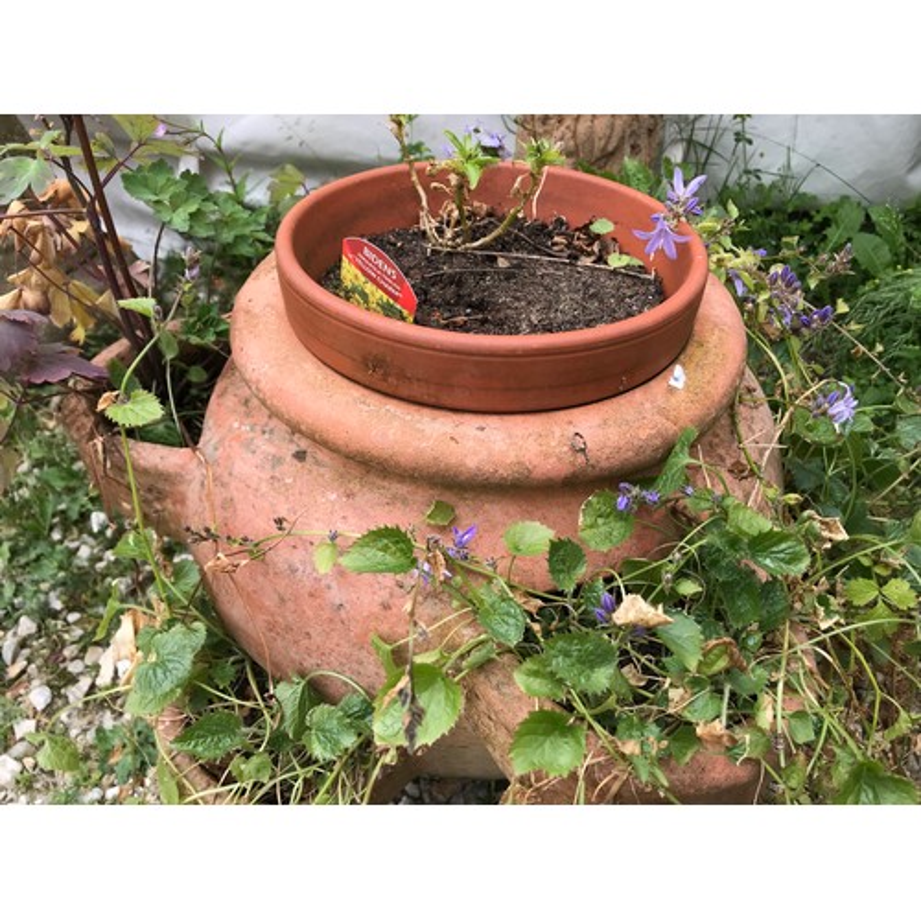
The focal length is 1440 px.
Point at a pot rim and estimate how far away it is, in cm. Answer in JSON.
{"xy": [489, 339], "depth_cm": 66.8}
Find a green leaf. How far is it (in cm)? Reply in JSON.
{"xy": [164, 669], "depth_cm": 72.1}
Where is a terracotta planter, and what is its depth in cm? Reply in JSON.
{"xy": [395, 479], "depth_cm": 70.1}
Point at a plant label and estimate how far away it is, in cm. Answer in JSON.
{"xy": [374, 280], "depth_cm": 72.5}
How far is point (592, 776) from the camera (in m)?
0.673
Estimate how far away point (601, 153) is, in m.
1.047
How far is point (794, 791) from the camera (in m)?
0.662
